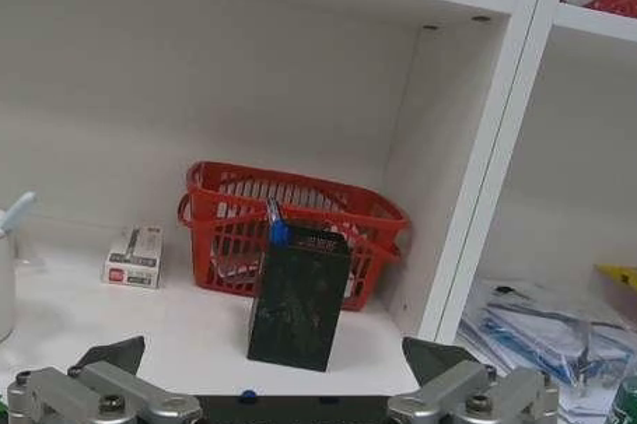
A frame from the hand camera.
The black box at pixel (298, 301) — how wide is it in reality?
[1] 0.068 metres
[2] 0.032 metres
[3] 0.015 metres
[1] 0.068 metres
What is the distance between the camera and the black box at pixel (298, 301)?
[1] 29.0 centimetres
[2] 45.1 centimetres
[2] 45.1 centimetres
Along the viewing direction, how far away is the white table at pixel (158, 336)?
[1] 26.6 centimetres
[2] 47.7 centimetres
[2] 47.7 centimetres
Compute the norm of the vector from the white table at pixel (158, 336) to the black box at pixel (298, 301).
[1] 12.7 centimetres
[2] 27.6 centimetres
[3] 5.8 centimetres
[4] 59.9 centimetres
[1] 12.7 centimetres
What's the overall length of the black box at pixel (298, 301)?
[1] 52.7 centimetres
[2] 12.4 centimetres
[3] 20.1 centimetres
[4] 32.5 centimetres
[2] 12.4 centimetres
